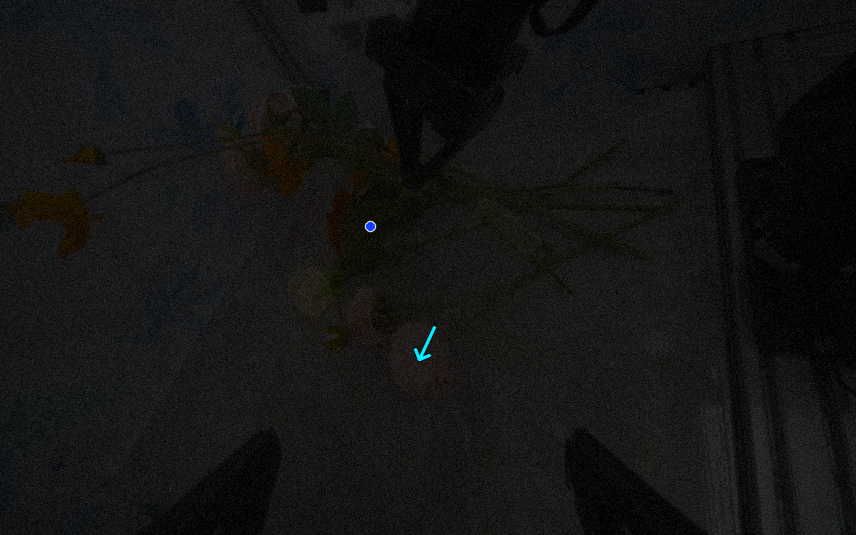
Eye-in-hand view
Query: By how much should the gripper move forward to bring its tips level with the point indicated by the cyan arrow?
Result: 6.9 in
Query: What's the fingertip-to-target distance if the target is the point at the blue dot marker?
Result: 15.5 in
